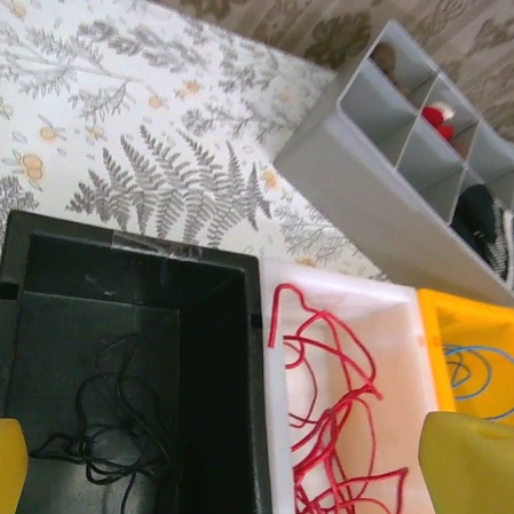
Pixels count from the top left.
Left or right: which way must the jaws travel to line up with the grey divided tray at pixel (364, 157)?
Right.
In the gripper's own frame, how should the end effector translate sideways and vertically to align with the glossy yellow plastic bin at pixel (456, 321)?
Right: 0.168 meters, down: 0.092 meters.
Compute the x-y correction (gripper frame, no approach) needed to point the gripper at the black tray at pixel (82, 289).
Left: 0.073 meters, down: 0.041 meters.
